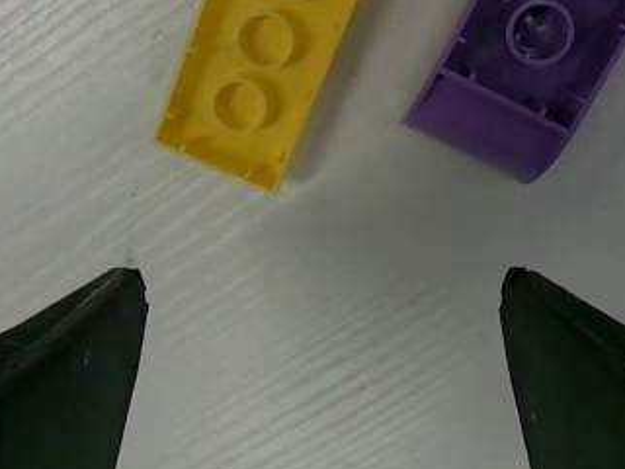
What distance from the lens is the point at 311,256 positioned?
192mm

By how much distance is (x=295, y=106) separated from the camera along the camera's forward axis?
0.565 feet

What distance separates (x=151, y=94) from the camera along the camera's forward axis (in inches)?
7.22

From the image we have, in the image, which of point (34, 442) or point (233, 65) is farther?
point (233, 65)

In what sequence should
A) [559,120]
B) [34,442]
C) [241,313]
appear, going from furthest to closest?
[241,313], [559,120], [34,442]

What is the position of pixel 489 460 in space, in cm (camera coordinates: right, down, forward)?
(4.6, 5.9, 20.5)

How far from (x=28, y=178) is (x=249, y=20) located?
0.07 m

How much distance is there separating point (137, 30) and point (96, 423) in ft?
0.31

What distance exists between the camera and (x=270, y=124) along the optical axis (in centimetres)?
17.5

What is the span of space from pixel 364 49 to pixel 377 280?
5.7cm

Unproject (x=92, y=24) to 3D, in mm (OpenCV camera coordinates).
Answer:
(-52, -50, 179)

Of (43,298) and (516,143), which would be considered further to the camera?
(43,298)

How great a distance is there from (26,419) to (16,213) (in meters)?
0.11

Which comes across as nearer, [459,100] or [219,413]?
[459,100]

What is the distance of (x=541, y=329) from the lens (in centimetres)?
12.3

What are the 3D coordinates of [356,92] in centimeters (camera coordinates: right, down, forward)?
(1.0, -3.3, 17.7)

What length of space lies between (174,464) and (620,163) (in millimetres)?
141

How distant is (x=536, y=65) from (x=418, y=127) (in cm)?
3.1

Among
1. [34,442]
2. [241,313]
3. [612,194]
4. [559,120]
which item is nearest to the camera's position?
[34,442]

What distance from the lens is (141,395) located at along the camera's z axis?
0.21 metres

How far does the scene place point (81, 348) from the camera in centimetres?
11.8

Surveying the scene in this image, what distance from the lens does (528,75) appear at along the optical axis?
15.3 cm

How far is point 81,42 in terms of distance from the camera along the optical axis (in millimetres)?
181
